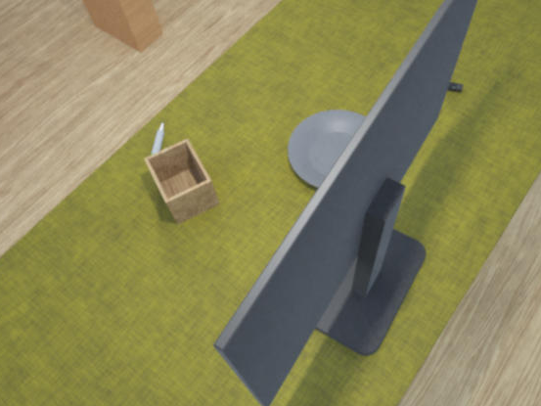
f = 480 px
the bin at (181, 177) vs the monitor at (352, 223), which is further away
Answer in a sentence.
The bin is farther.
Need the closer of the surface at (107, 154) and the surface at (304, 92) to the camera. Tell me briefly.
Looks like the surface at (304, 92).
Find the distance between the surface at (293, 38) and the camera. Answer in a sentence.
That's 109.8 centimetres.
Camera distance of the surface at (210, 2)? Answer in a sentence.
That's 240.1 centimetres.
